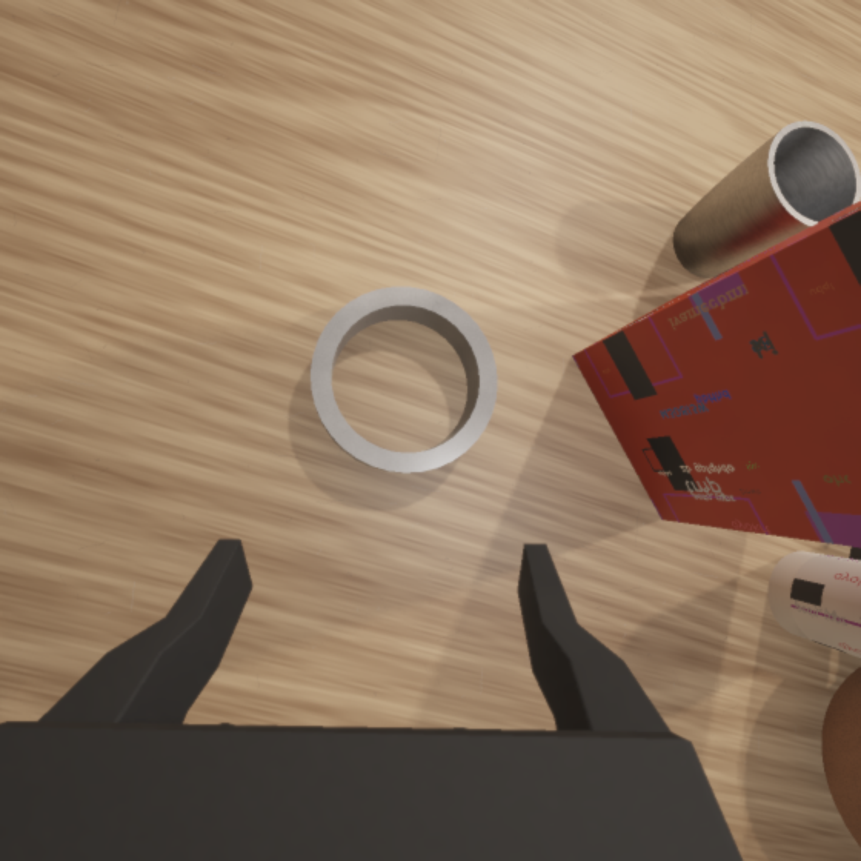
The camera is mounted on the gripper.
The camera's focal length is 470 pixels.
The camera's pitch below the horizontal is 78 deg.
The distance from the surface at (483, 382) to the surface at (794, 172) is 0.214 metres.
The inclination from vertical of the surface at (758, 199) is 1 deg.
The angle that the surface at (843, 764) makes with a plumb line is 14 deg.
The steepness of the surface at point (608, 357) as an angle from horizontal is 90 deg.
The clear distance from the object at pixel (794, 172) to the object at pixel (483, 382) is 0.150 metres.
